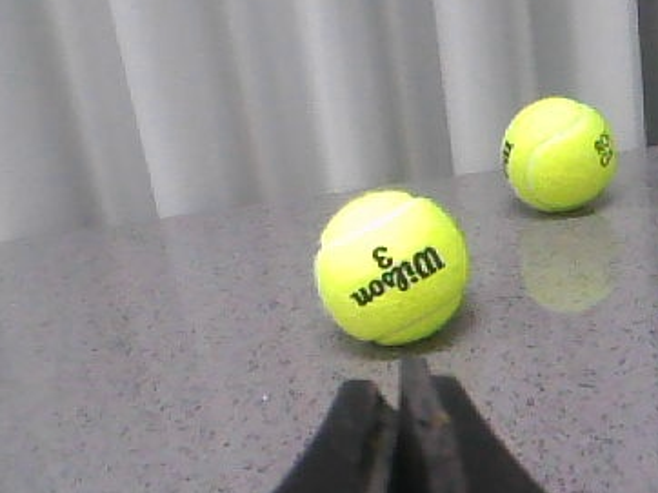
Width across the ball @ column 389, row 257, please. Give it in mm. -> Best guess: 65 millimetres.
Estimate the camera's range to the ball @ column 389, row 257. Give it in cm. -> The depth is 36.8 centimetres.
